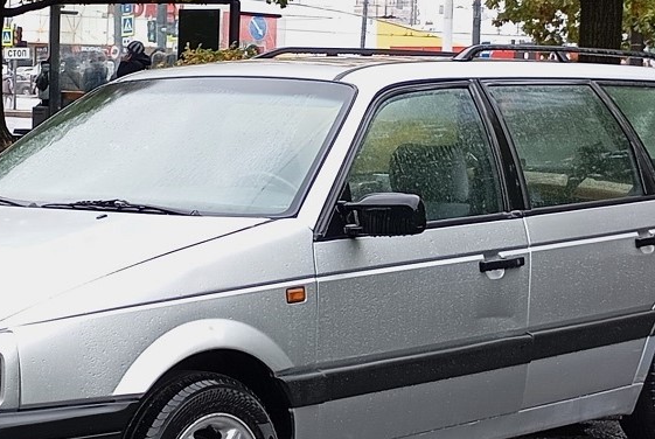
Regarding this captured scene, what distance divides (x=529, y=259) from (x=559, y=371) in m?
0.47

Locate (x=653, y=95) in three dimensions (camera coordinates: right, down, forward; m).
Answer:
(1.36, -0.52, 7.00)

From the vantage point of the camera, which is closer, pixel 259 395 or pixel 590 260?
pixel 259 395

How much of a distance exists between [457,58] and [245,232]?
5.31 feet

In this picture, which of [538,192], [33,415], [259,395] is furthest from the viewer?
[538,192]

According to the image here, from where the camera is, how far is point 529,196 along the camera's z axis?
19.8 feet

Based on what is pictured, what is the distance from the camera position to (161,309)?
180 inches

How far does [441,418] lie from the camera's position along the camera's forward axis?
559 cm

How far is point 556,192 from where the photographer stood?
6190 millimetres

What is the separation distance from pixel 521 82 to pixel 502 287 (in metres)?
0.92

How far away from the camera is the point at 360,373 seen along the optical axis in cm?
522

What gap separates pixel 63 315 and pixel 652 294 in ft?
9.68

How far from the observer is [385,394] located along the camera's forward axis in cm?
532

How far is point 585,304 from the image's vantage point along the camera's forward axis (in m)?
6.19

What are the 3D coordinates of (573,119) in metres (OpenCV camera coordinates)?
(0.95, -0.39, 6.46)

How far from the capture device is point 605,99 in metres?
6.68

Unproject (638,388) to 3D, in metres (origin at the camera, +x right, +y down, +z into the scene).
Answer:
(1.22, 0.66, 6.60)

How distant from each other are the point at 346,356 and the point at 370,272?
0.29m

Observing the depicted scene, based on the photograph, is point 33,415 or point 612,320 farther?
point 612,320

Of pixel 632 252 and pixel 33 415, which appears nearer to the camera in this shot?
pixel 33 415

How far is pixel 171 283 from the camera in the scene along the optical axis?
4624mm

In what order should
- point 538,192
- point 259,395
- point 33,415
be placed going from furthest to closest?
point 538,192 → point 259,395 → point 33,415

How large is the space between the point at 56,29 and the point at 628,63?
19670 millimetres
